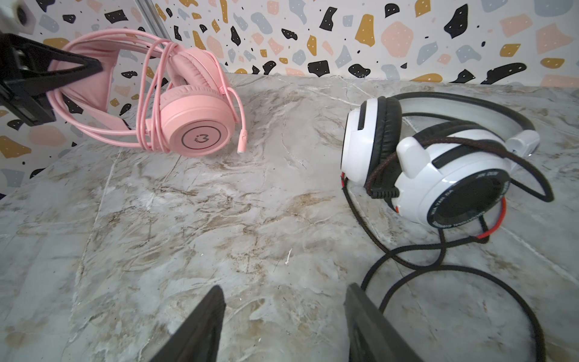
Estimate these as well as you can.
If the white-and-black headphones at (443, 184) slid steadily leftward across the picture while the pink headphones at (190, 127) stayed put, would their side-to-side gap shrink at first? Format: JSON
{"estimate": "yes"}
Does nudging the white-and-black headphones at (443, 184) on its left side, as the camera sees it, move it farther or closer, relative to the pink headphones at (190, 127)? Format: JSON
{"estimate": "farther"}
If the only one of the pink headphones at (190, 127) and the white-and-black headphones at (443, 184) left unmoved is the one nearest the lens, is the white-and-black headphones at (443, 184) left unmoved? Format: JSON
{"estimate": "yes"}
